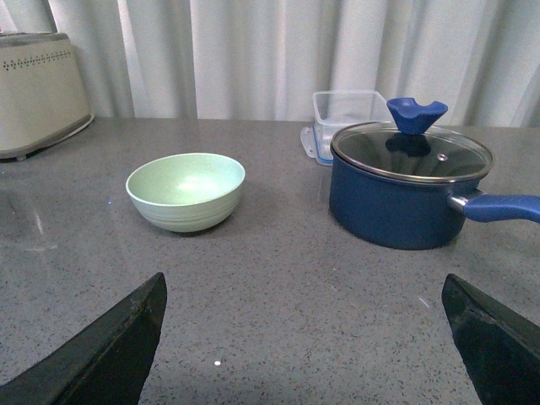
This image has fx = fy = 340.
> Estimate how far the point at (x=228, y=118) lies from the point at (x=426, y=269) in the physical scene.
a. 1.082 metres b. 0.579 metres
b
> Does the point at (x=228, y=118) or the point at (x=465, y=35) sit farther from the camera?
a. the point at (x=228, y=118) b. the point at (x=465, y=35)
a
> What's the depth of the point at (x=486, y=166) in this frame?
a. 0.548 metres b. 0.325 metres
b
